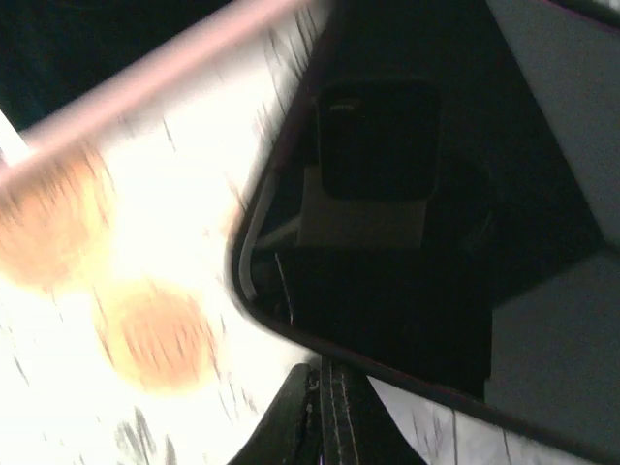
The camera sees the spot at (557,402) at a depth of 3.5 in.
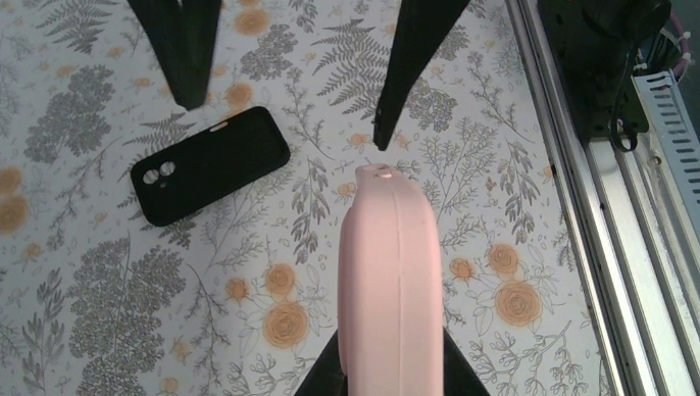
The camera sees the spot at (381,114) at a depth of 7.0 in.
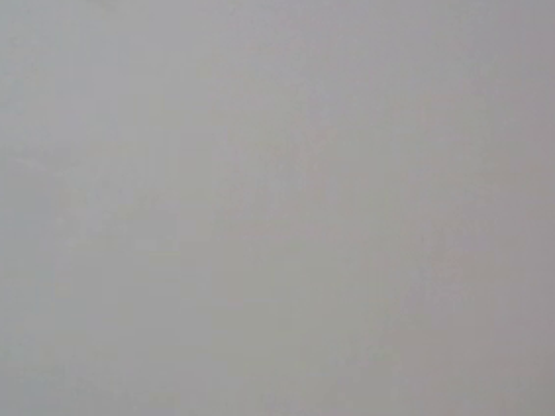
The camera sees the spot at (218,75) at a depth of 20.5 in.
